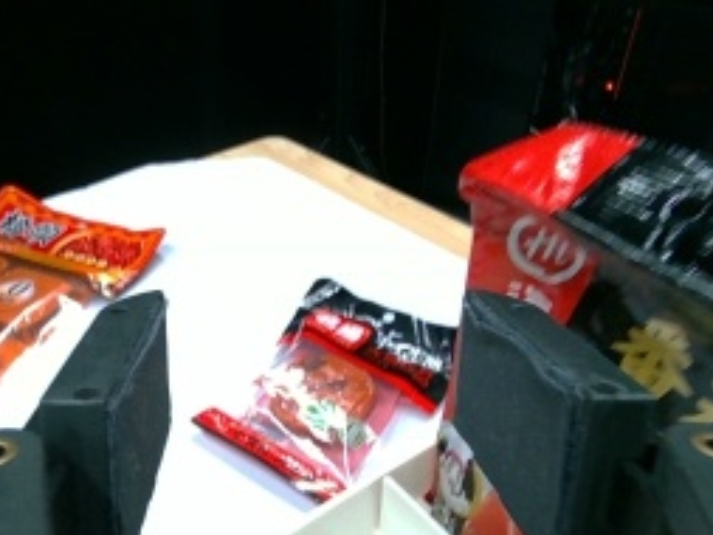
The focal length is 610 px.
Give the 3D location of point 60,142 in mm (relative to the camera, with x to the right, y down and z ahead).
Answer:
(-601, -257, 1180)

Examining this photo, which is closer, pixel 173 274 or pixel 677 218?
pixel 677 218

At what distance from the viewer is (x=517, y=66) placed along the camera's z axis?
1600 mm

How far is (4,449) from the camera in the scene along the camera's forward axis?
60 mm

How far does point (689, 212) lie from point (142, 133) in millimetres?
1324

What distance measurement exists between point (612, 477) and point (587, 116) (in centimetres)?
209.8

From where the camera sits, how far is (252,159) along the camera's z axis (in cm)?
66.8

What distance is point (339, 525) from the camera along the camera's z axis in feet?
0.860

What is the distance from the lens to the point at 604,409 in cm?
7.2

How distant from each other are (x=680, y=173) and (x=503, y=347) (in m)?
0.107

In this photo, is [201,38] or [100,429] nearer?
[100,429]

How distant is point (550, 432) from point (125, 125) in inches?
53.51

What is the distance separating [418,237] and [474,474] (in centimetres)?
31.3

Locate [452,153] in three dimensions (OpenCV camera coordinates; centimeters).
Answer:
(24.8, -30.4, 171.7)

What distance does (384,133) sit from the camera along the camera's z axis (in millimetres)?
1671

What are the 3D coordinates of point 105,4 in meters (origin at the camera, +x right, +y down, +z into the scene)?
(-0.492, -0.519, 1.158)

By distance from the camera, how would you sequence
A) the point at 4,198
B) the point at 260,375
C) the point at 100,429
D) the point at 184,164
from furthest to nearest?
the point at 184,164 → the point at 4,198 → the point at 260,375 → the point at 100,429

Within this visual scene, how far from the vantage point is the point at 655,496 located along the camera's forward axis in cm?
6.8

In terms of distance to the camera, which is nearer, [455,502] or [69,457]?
[69,457]

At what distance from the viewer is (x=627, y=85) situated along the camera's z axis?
2.009 metres

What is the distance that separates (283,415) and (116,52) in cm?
111.2

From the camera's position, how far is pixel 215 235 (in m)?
0.532

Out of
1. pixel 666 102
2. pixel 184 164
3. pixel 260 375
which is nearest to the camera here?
pixel 260 375
